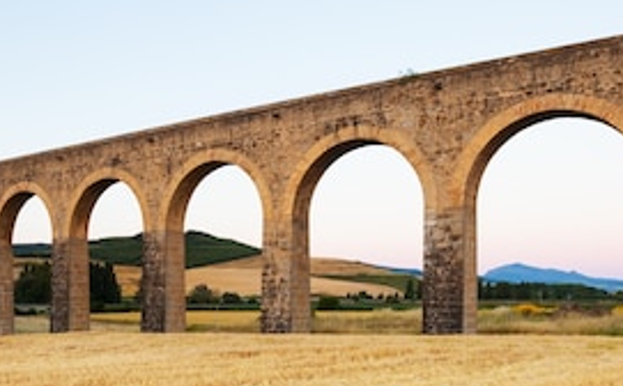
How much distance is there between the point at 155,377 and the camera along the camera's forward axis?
27.8 ft

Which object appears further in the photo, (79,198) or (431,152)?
(79,198)

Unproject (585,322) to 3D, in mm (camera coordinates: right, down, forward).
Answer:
(6786, 3242, 18359)

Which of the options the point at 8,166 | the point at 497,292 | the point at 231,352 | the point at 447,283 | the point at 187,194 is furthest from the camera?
the point at 497,292

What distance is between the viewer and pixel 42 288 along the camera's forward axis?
46381 millimetres

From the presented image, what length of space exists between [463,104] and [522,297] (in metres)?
27.7

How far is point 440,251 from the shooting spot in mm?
17423

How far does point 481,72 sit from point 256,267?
3768 cm

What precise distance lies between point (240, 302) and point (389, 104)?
23.7 metres

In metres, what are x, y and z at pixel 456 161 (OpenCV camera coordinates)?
(3.33, -0.67, 17.44)

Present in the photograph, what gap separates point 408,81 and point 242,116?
510cm

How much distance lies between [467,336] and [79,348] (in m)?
8.30

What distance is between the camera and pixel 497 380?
7.87 m

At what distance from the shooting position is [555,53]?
16469mm

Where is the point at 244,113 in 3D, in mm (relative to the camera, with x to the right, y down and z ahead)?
(-1857, -2148, 21207)

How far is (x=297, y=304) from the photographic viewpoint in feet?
64.8

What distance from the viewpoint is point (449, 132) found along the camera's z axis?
17.7 m

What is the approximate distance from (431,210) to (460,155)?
4.73ft

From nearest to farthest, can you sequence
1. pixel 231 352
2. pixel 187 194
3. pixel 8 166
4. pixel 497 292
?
pixel 231 352 < pixel 187 194 < pixel 8 166 < pixel 497 292

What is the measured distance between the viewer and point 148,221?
74.3 feet

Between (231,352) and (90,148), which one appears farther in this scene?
(90,148)

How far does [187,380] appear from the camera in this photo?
8.20m
